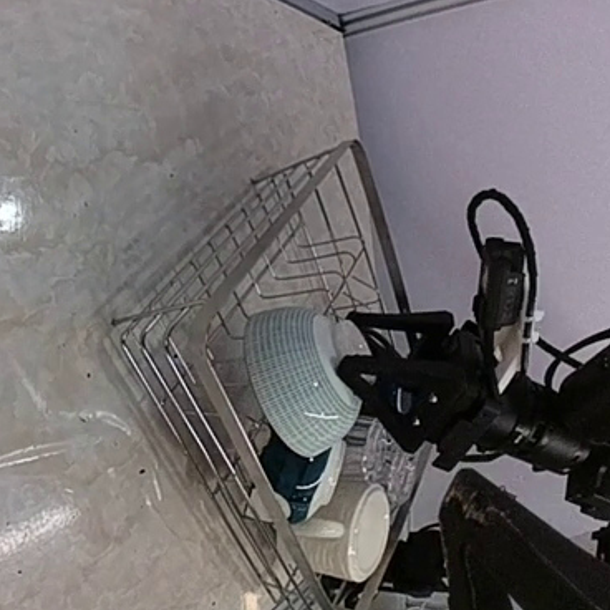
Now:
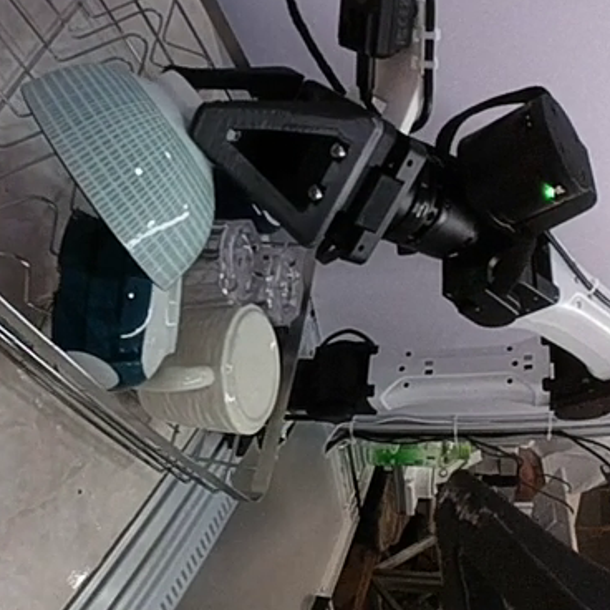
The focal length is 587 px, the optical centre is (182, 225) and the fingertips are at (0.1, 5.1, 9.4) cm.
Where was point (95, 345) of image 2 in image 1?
[284, 487]
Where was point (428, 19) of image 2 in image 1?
[529, 306]
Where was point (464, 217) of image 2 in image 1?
[566, 440]
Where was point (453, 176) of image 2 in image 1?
[553, 408]
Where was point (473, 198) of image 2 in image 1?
[570, 424]
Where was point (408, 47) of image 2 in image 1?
[514, 323]
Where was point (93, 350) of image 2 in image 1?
[282, 491]
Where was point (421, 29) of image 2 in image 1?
[523, 313]
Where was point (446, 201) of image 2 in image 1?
[548, 428]
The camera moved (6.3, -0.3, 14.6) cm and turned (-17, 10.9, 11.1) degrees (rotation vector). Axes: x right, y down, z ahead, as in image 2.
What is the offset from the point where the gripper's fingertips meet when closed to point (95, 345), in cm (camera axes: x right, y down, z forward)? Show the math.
Match in image 1: (284, 487)
Lens distortion: too large to triangulate
Depth ≈ 30.2 cm
Right of the camera ≈ -4.6 cm
Down from the camera ≈ 6.3 cm
From the fingertips = (right, down, depth) − fingertips = (-4.6, 6.3, 30.2) − (0.1, 5.1, 9.4) = (-4.7, 1.2, 20.8) cm
Between the fingers? no
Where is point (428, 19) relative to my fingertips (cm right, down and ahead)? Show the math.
Match in image 1: (529, 306)
Lens distortion: too large to triangulate
Depth ≈ 25.2 cm
Right of the camera ≈ 11.8 cm
Down from the camera ≈ -9.8 cm
From the fingertips = (right, down, depth) − fingertips = (11.8, -9.8, 25.2) − (0.1, 5.1, 9.4) = (11.7, -14.9, 15.8) cm
Between the fingers? no
